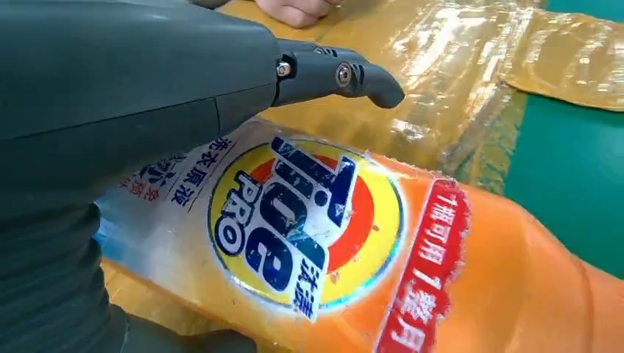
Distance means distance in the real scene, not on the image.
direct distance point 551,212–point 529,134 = 6.5 cm.
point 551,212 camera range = 18.6 cm.
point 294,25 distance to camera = 31.8 cm.
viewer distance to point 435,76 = 25.9 cm.
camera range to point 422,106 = 23.8 cm.
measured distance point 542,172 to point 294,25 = 25.5 cm.
